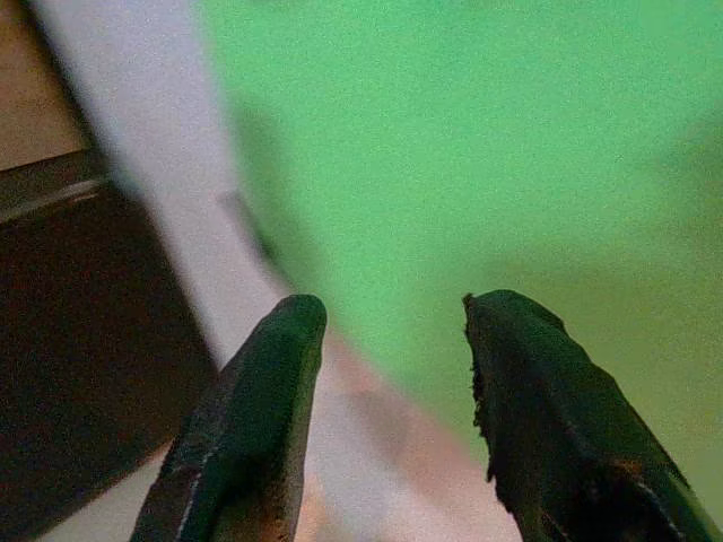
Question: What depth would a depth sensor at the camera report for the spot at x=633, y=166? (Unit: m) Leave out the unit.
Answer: 0.095

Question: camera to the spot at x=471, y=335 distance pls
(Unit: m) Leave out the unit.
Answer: 0.098

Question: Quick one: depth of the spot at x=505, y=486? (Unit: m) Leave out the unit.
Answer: 0.079

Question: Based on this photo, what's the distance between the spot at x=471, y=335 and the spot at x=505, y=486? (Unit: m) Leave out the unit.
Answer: 0.031

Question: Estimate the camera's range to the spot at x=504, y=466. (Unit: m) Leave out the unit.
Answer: 0.079

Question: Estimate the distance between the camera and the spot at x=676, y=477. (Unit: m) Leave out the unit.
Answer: 0.059

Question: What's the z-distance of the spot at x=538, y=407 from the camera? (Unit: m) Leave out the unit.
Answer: 0.068

